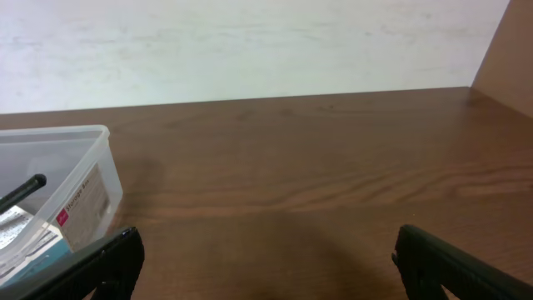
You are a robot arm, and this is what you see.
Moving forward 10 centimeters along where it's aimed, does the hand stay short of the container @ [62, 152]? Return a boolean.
true
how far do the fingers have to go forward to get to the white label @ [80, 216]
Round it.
13 centimeters
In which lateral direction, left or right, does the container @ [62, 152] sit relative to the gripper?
left
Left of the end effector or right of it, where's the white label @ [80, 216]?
left
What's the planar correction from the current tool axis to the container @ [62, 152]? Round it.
24 centimeters left, 7 centimeters down
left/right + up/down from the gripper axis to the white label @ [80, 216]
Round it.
18 centimeters left, 9 centimeters down
